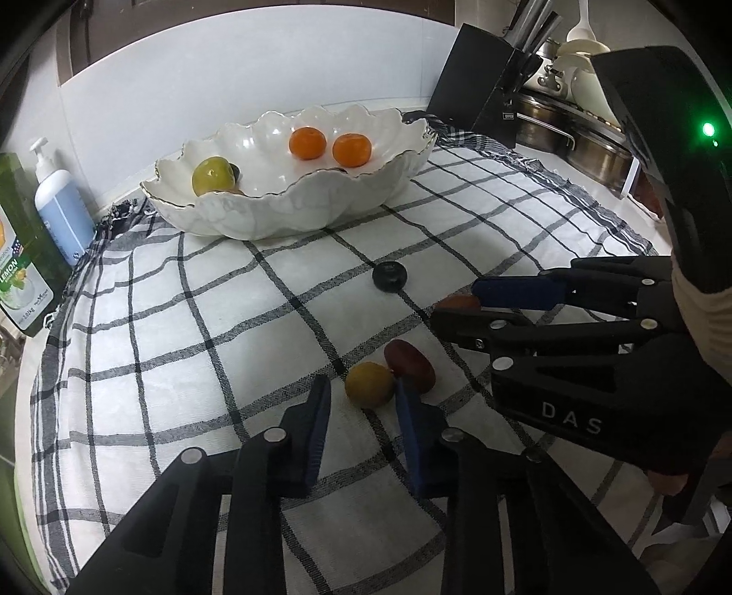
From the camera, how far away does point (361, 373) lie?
12.4cm

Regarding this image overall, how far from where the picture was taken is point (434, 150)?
365mm

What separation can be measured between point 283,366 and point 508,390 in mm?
114

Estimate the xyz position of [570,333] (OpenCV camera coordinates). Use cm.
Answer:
(6.9, 0.7, 7.5)

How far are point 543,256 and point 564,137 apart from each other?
0.457m

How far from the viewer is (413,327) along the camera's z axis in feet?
0.531

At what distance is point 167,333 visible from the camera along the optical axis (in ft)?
0.529

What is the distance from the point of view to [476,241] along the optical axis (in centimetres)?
21.5

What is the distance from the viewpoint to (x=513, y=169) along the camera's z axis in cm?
33.8

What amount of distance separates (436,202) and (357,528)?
0.268m

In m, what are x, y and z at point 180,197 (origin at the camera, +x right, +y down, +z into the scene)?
(-0.186, -0.116, 0.226)

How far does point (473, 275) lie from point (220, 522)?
215 millimetres

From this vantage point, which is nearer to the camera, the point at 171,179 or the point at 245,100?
the point at 171,179

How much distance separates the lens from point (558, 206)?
27.2cm

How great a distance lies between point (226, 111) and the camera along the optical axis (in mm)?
280

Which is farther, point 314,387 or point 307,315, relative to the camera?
point 307,315

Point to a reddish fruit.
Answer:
(459, 301)

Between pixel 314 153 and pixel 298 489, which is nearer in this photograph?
pixel 298 489
